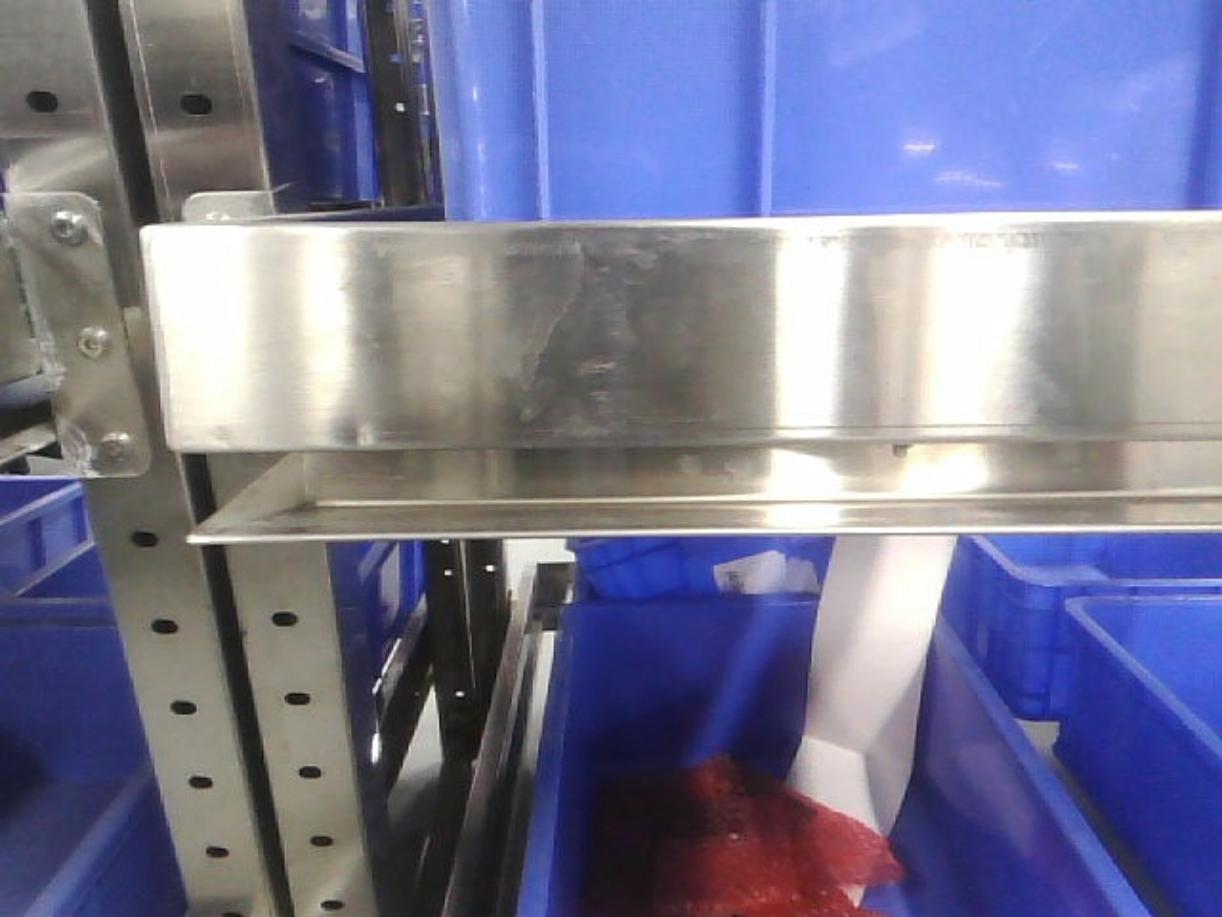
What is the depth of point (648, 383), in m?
0.290
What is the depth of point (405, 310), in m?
0.283
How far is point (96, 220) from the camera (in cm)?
39.2
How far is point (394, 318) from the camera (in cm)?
28.3
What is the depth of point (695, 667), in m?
0.912
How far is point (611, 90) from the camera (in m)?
0.281
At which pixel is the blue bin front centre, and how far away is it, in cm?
(77, 759), 93.6 cm
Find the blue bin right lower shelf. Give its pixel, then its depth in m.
(1138, 726), 0.802 m
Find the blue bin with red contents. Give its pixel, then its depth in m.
(617, 686), 0.920 m
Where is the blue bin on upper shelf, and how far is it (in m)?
(554, 109), 0.283 m
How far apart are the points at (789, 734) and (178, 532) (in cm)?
66.3
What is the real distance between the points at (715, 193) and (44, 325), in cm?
30.4
